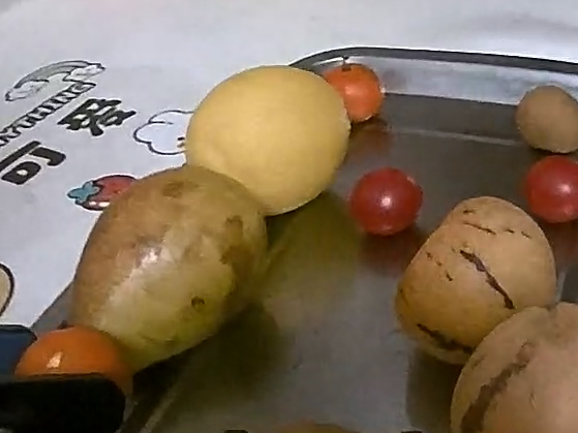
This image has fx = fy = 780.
The distance from the camera to the red cherry tomato at (386, 199) is 0.270 m.
The 3D distance between the metal tray at (316, 348) and the yellow lemon at (271, 129) comes to 0.079 m.
The range from the camera to the yellow lemon is 0.266 m.
The real width of the red cherry tomato at (386, 199) is roughly 0.025 m.
